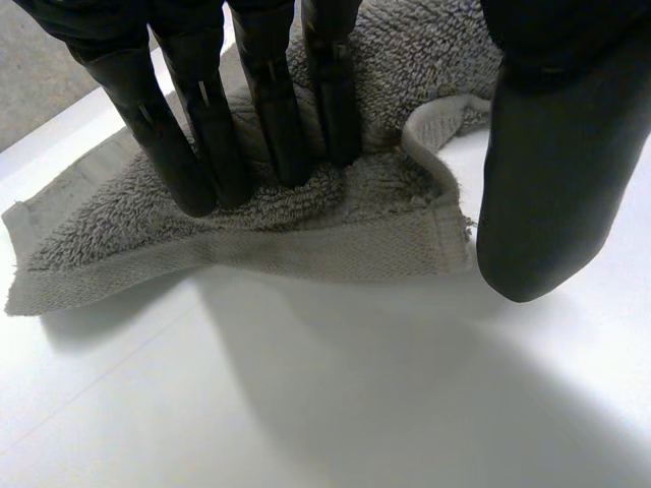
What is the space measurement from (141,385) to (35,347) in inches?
2.98

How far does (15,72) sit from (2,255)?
0.36 meters

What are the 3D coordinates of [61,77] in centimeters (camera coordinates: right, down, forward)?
(-36.4, -23.4, 54.4)

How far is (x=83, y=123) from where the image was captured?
0.46 m

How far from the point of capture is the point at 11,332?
0.21 m

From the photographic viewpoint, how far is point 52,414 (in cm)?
16.5

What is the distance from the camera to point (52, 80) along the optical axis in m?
0.54

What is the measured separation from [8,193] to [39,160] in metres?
0.05

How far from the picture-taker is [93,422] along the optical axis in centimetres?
15.8

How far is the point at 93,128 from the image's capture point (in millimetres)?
433

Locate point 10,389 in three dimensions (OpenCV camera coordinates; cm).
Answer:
(-14.6, 6.6, 18.2)

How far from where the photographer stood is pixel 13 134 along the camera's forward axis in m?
0.55

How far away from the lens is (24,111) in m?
0.54

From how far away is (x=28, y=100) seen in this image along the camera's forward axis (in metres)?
0.54

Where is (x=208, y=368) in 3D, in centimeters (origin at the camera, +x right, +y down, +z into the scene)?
(-4.7, 4.8, 15.8)
